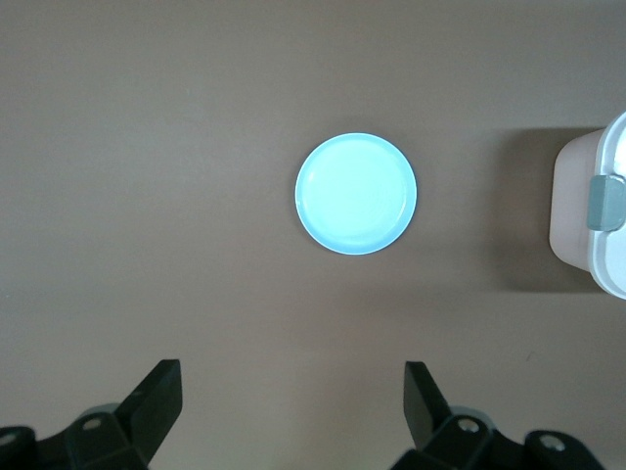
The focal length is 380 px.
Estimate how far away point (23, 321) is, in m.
0.64
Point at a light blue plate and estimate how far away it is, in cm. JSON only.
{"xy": [355, 185], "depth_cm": 59.2}
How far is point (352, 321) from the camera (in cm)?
62.6
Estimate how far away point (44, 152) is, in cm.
60.7
